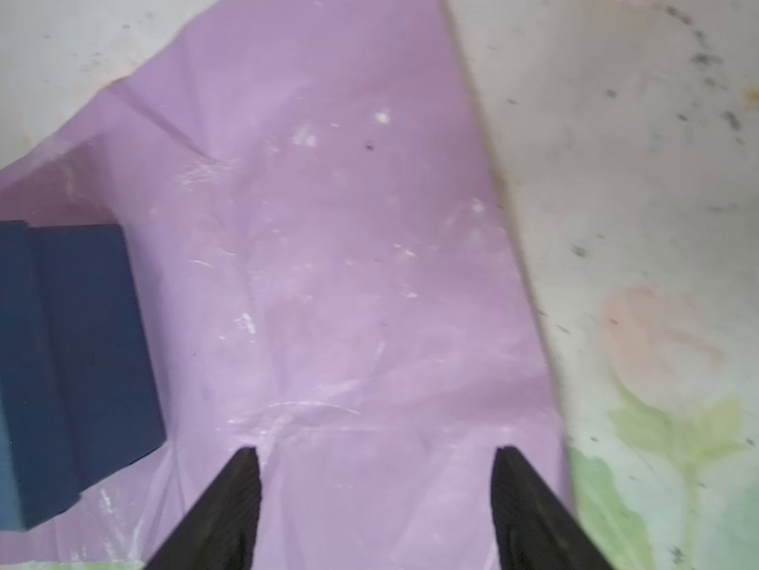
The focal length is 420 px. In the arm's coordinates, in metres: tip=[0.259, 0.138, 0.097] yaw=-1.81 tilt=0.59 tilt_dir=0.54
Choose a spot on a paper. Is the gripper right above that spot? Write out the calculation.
Paper: at (280, 160)
Spot straight below the gripper: (463, 346)
Gap right in the picture ≈ -0.092 m
Gap up in the picture ≈ 0.076 m
Picture right, in the arm's axes = (cos(yaw), sin(yaw)) = (cos(-1.81), sin(-1.81)) = (-0.237, -0.972)
Picture up, in the arm's axes = (-sin(yaw), cos(yaw)) = (0.972, -0.237)
Move = gap right × picture right + gap up × picture up = -0.092 × (-0.237, -0.972) + 0.076 × (0.972, -0.237) = (0.096, 0.071) m
New position = tip + move = (0.259, 0.138) + (0.096, 0.071) = (0.355, 0.209) m
Distance to move = √(0.096² + 0.071²) = 0.119 m
Lined up (within 0.02 m)? 0.119 ≥ 0.02, so no
